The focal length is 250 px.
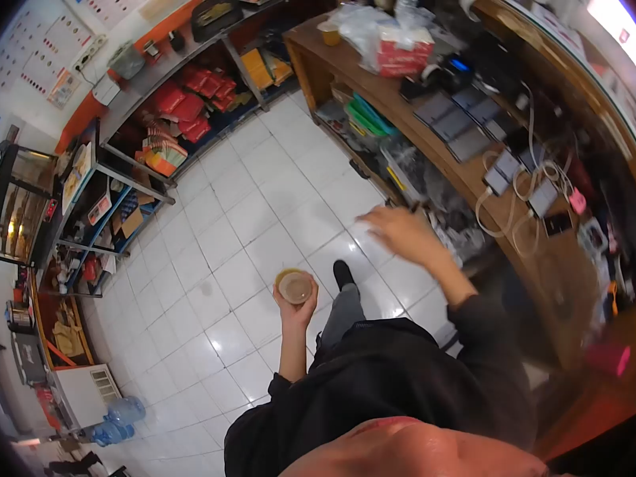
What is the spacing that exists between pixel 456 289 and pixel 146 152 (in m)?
2.167

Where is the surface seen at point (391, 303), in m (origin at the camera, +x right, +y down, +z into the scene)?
(0.429, 0.386, 1.365)

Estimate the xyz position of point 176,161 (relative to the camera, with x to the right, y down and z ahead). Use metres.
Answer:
(-1.119, -0.603, 1.634)

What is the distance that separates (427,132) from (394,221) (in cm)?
49.1

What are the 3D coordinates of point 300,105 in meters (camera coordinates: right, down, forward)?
(-0.145, -1.060, 1.750)

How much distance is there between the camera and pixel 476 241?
98.8 centimetres

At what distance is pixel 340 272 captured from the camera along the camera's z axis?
1406mm

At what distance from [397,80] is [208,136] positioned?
1636 mm

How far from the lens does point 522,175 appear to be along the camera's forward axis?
1.922ft

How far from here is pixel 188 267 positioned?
168.3 cm

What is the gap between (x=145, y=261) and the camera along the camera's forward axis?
1807mm

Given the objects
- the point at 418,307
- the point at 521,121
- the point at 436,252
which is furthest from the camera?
the point at 418,307

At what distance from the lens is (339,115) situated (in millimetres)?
1493

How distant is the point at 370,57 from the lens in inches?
26.86

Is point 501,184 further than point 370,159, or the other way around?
point 370,159

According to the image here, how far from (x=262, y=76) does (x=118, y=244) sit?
1936mm

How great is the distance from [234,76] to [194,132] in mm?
615

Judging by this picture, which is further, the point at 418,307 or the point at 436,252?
the point at 418,307

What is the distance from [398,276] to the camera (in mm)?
1405

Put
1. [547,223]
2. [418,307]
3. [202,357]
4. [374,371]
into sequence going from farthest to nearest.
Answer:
[202,357], [418,307], [547,223], [374,371]

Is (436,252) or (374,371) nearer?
(374,371)

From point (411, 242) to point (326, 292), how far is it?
44.31 inches

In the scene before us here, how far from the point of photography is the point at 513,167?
0.593 metres
